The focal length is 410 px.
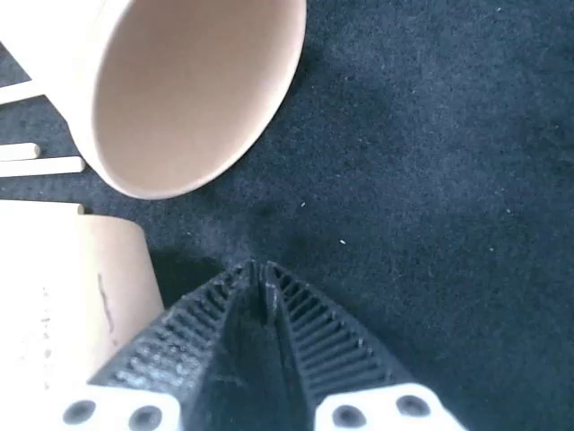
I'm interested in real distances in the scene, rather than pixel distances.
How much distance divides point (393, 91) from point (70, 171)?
12.1 cm

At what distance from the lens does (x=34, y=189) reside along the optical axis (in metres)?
0.15

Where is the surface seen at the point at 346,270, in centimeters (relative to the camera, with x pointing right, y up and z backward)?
(2.3, -2.1, -14.3)

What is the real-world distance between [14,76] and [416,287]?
170 mm

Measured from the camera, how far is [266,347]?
13.0 cm

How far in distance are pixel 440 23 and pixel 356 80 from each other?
33 millimetres

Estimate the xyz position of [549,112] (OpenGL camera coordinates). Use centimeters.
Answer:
(8.7, 3.1, -13.2)

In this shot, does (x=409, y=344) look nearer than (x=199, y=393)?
No

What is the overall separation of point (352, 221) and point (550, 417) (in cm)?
8.8

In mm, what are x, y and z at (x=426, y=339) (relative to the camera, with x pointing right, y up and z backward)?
(49, -44, -137)

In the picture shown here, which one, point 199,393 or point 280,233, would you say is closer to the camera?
point 199,393

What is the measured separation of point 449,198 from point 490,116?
30 millimetres

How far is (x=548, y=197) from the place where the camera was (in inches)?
5.19

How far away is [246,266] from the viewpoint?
5.07 inches

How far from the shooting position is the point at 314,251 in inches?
5.69

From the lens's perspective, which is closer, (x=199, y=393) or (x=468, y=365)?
(x=199, y=393)

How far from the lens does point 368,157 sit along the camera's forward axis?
142 millimetres

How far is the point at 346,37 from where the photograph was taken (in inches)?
5.66

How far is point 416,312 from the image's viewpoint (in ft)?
0.45

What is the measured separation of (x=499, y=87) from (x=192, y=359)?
126mm

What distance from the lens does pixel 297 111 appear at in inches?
5.75
